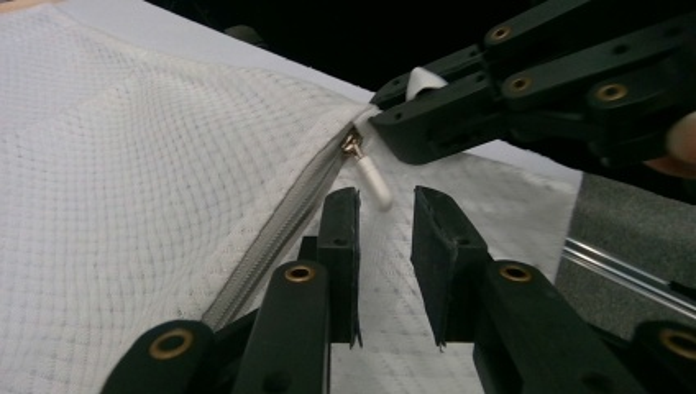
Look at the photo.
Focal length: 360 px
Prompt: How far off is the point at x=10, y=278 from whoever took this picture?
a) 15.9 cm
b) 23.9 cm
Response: a

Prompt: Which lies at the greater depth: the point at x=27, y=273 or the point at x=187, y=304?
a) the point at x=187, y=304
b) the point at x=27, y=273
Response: b

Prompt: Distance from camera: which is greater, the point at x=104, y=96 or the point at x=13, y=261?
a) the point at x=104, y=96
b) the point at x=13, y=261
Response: a

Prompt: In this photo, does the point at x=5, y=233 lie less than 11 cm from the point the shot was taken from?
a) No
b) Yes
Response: a

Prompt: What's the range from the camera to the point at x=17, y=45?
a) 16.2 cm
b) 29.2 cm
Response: b

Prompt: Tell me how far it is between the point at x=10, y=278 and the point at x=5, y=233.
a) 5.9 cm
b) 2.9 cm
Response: b

